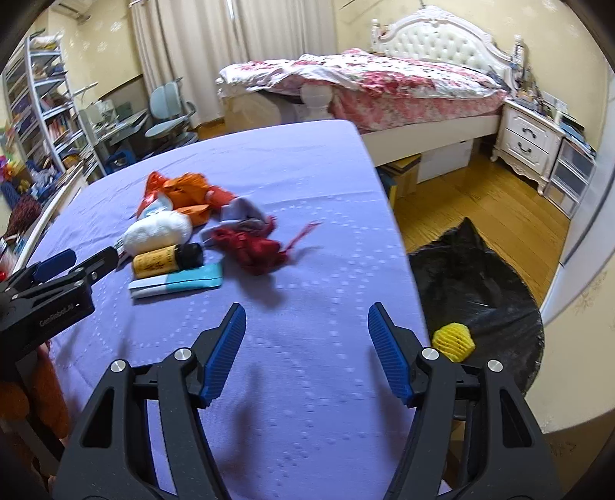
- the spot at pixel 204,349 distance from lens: 77 millimetres.
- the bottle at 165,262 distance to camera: 171 millimetres.
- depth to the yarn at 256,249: 149 millimetres.
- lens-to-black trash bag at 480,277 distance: 317 millimetres.
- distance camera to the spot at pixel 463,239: 315 millimetres.
